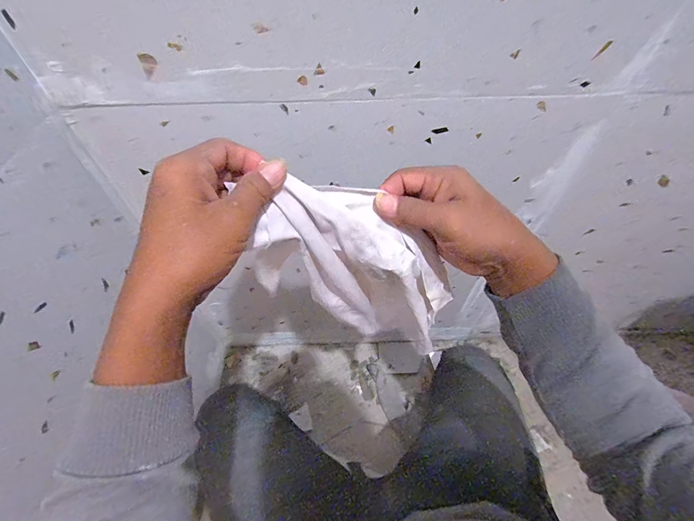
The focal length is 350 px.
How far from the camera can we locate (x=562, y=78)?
35.9 centimetres

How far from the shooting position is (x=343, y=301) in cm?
36.9

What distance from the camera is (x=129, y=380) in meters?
0.191

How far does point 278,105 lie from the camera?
0.373 metres

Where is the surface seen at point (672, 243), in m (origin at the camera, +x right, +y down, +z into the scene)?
(0.551, -0.029, 0.592)

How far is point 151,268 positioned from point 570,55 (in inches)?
16.43

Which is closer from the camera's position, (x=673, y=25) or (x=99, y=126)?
(x=673, y=25)

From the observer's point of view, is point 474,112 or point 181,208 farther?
point 474,112

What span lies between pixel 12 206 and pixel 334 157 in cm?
32.1

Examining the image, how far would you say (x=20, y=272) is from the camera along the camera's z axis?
327 mm

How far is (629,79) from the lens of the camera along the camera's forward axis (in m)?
0.358

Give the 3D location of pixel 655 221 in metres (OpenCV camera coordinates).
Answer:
(0.498, -0.063, 0.565)

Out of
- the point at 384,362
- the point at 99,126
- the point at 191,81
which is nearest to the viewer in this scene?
the point at 191,81

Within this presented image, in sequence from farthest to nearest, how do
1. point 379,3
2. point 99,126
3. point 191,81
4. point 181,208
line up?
point 99,126
point 191,81
point 379,3
point 181,208

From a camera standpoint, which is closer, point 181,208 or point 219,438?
point 181,208

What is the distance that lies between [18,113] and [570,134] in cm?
57.8

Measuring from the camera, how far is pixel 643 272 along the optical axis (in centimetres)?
65.2

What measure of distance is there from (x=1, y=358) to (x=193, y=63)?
31.8cm

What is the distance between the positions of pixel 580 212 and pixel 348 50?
1.489 feet

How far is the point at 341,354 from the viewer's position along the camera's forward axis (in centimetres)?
83.9

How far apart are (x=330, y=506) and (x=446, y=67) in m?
0.534

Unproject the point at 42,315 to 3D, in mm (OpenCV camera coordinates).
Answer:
(-304, 55, 350)

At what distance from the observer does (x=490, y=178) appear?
18.18 inches
